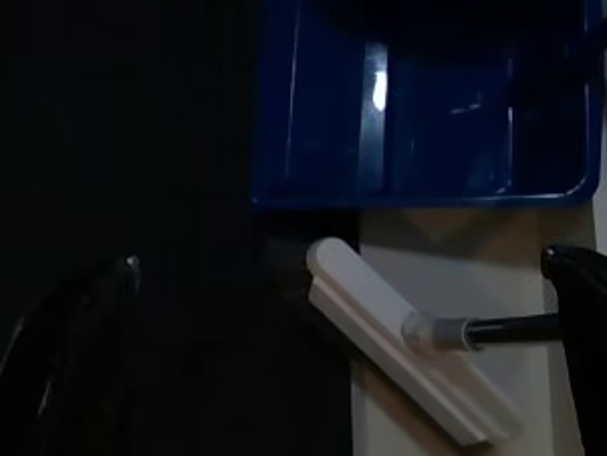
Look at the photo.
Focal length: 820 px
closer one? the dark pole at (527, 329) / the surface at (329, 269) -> The dark pole at (527, 329).
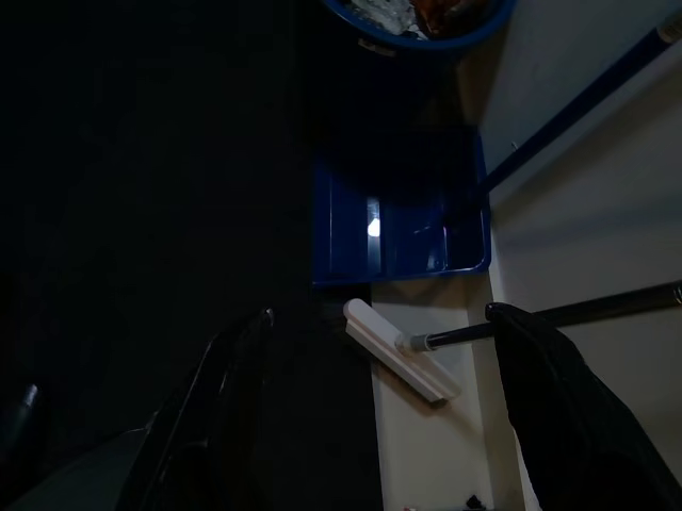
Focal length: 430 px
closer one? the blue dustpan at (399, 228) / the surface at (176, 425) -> The surface at (176, 425).
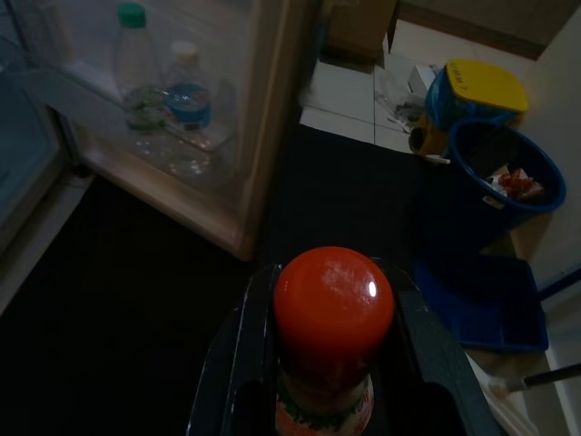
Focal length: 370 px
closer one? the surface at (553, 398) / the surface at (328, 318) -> The surface at (328, 318).
